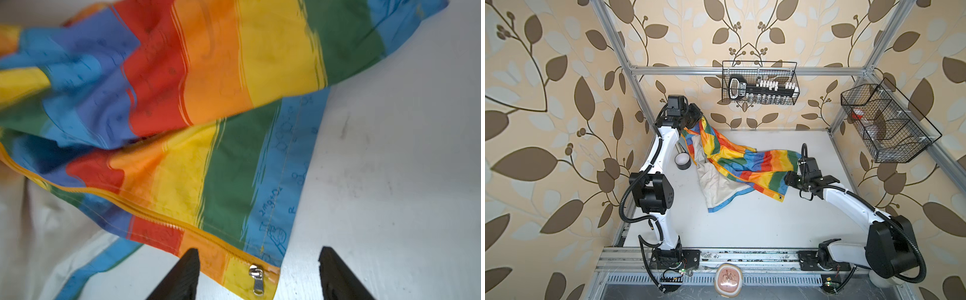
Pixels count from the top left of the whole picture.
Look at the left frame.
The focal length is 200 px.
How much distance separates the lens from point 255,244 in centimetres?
18.4

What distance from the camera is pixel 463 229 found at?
127 mm

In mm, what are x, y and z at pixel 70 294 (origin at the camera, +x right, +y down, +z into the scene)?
(-200, 161, 260)

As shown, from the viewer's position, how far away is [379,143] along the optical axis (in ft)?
0.489

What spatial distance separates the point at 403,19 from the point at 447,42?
0.038m

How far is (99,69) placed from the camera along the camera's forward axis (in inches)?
8.20

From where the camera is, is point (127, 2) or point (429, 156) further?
point (127, 2)

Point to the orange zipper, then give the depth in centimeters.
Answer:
(159, 219), 22.0 centimeters

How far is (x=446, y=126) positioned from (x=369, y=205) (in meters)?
0.079

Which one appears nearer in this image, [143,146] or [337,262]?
[337,262]

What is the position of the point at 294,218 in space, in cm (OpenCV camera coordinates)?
(4.8, 5.6, 17.2)

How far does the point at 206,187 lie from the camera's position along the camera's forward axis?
20.1 centimetres

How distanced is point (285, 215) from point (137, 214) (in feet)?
0.523

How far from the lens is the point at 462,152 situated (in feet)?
0.423

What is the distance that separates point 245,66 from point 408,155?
5.74 inches

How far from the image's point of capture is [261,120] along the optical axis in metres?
0.180

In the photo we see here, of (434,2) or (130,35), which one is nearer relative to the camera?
(434,2)

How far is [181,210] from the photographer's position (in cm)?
21.2
